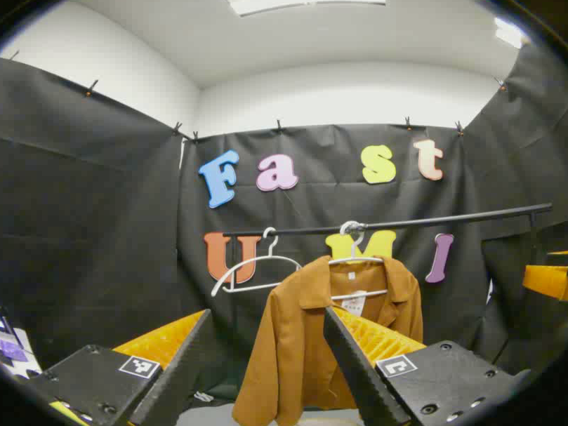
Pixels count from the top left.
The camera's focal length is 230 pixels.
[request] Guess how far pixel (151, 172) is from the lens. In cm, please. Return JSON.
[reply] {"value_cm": 97.8}
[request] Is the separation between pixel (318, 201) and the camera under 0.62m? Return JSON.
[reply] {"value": false}
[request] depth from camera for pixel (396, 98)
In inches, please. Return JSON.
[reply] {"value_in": 52.6}
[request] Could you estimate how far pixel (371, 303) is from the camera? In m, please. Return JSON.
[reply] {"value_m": 0.449}
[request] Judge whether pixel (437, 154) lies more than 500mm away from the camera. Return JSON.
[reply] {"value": true}
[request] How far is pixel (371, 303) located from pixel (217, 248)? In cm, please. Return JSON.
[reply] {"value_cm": 82.2}
